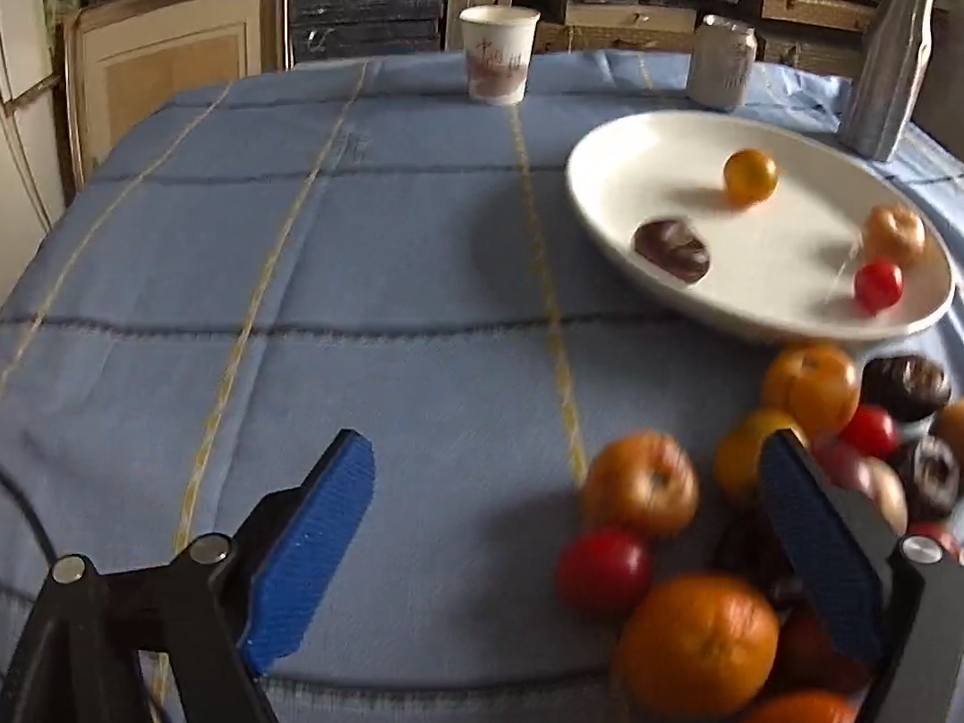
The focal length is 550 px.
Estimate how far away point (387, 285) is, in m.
0.284
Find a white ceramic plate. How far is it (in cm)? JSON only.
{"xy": [784, 258], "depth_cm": 32.4}
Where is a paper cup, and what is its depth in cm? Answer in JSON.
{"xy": [495, 31], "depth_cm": 44.2}
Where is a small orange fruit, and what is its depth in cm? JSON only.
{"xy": [749, 177], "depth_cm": 35.5}
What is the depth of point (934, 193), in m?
0.455
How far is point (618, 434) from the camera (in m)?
0.224
